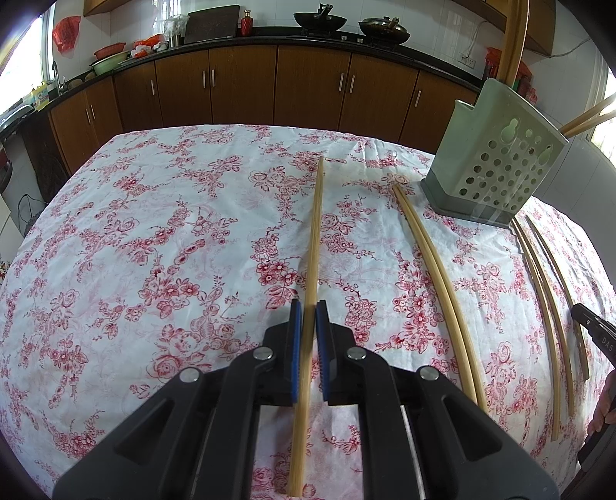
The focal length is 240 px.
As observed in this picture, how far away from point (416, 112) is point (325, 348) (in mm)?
1439

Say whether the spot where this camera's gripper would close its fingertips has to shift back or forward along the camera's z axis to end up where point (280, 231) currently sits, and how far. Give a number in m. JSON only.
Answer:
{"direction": "forward", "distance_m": 0.035}

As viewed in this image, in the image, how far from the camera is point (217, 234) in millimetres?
158

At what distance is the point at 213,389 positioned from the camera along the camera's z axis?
62mm

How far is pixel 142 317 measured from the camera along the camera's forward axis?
0.368ft

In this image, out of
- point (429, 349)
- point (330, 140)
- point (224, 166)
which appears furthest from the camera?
point (330, 140)

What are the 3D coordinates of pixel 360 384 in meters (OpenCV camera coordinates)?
(0.017, 0.042, 0.065)

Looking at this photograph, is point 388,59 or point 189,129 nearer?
point 189,129

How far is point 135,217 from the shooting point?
0.160 metres

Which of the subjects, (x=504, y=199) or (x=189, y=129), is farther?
(x=189, y=129)

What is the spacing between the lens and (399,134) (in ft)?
3.954

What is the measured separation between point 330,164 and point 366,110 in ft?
3.819

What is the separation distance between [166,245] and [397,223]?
0.587 ft

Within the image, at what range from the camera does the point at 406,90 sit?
3.226 ft

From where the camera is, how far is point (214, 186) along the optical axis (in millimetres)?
191

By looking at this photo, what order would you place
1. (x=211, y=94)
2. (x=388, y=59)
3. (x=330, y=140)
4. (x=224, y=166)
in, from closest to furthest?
(x=224, y=166), (x=330, y=140), (x=388, y=59), (x=211, y=94)

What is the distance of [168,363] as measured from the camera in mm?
100

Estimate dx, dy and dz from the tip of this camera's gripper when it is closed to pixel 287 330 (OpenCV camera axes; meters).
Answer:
(-0.007, -0.003, -0.041)

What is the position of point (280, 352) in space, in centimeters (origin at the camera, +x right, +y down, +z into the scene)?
(-0.9, 3.5, 7.8)

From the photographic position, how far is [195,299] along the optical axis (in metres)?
0.125

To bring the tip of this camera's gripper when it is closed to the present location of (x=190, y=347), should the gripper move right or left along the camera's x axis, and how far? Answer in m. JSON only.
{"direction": "left", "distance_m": 0.061}

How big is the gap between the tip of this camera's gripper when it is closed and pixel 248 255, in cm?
5.3

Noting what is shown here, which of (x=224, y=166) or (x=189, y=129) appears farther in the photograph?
(x=189, y=129)

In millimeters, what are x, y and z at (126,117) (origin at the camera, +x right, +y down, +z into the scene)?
(-1245, -925, 1083)

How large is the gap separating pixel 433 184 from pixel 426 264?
10.0 centimetres

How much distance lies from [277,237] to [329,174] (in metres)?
0.095

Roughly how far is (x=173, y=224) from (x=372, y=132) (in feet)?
4.424
